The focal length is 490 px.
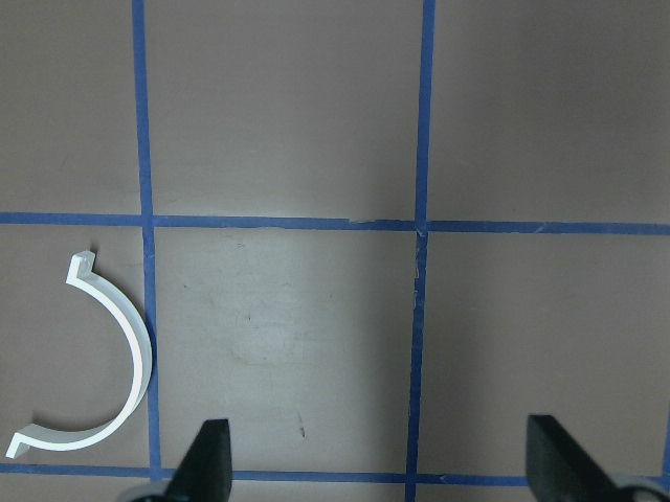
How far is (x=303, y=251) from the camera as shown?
42.6 cm

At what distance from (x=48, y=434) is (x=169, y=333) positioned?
0.145 metres

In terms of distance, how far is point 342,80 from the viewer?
1.330 feet

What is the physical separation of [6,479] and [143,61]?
41.0 centimetres

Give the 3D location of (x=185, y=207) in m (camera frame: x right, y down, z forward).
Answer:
(-0.132, -0.039, 0.422)

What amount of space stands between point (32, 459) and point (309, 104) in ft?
1.373

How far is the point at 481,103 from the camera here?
407mm

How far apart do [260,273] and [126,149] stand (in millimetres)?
156

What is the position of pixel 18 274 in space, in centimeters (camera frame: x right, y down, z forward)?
(-28.5, 1.9, 43.1)

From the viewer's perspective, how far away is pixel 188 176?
16.45 inches

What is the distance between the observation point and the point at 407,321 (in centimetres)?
43.4

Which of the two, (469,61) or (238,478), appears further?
(238,478)

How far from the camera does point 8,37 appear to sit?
0.403 m

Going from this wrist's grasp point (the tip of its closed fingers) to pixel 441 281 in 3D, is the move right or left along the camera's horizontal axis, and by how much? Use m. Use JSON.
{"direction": "right", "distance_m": 0.079}

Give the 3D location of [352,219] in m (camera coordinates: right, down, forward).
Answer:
(0.013, -0.029, 0.422)

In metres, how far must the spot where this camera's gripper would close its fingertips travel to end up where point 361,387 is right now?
0.291

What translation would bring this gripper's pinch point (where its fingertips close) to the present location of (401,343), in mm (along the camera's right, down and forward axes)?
(45, 24, 277)

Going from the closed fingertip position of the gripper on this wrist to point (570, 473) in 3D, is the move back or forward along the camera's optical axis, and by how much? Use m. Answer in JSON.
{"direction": "back", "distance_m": 0.043}

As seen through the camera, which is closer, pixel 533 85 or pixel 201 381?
pixel 533 85

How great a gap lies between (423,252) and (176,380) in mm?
252

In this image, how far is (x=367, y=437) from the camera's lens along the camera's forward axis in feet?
1.479

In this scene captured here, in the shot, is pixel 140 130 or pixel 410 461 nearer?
pixel 140 130

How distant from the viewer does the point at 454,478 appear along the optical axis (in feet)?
1.494

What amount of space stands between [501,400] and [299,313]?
20.1 centimetres

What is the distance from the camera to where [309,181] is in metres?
0.418
